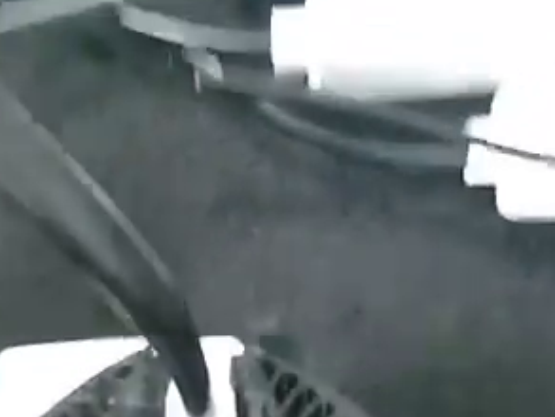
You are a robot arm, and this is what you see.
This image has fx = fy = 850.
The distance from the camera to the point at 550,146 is 181 millimeters.
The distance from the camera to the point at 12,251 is 188 millimeters.
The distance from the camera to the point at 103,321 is 186 millimeters.
